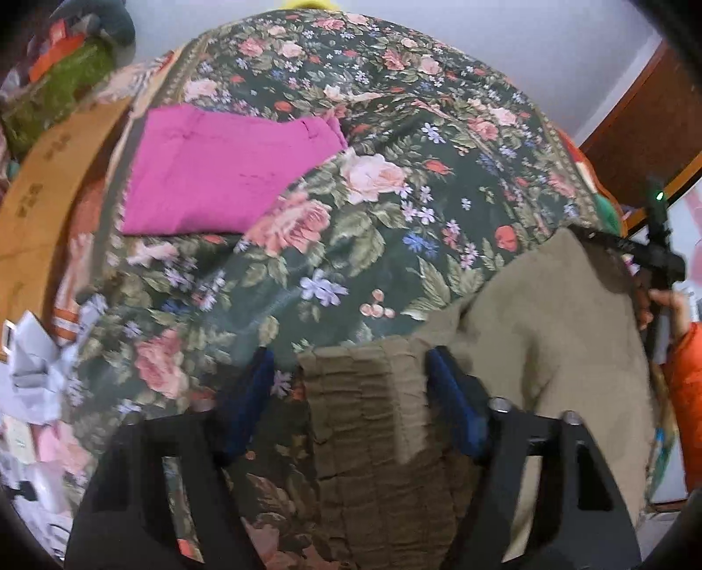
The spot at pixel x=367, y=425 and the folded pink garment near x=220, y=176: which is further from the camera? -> folded pink garment near x=220, y=176
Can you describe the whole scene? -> A bed with a dark floral cover has a folded pink cloth and a brownish-green garment lying on it. The black jaws of a gripper reach in from the bottom, and at the right a person in an orange sleeve holds another black device by the garment. Assorted items are piled along the left side.
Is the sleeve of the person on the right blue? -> No, the sleeve is orange.
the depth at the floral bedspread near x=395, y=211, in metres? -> 0.19
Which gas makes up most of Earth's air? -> Nitrogen
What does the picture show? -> It shows a gripper's view of a brownish-green garment and a folded pink cloth on a flowery bedspread.
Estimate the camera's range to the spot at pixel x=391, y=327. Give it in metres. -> 0.15
